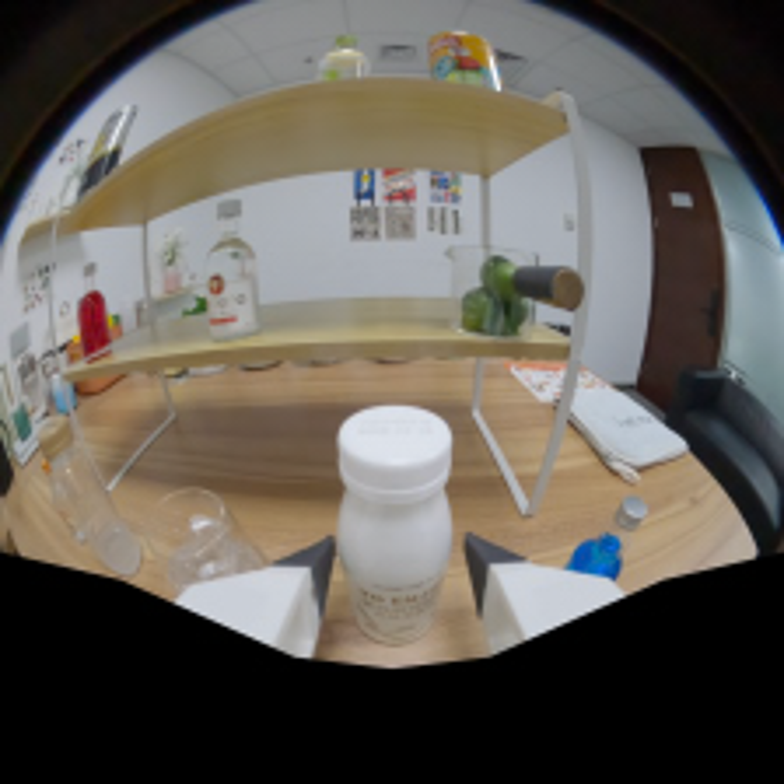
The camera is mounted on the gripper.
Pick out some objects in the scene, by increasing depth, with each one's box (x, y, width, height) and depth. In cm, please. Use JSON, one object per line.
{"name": "clear glass bottle with cork", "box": [567, 497, 81, 81], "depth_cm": 12.9}
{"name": "green fruit", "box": [480, 256, 38, 45], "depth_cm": 15.8}
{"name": "clear glass cup", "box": [147, 486, 123, 106], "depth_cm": 16.1}
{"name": "green fruit", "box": [504, 298, 24, 38], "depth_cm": 16.7}
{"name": "clear glass cup", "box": [444, 245, 92, 95], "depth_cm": 16.8}
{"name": "green fruit", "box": [462, 287, 42, 49], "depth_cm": 17.1}
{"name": "white cloth bag", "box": [570, 388, 120, 95], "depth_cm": 33.0}

